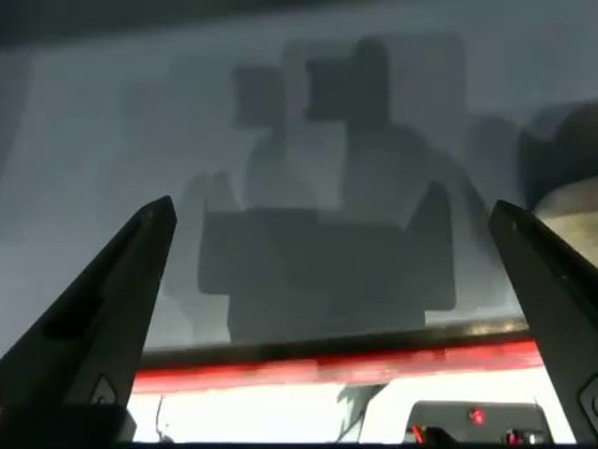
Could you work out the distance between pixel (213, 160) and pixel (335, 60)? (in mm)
65
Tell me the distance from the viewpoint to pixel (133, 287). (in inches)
4.2
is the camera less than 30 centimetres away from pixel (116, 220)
yes
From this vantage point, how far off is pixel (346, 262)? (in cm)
16.0
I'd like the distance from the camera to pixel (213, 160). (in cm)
16.8
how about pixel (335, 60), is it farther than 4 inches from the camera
yes
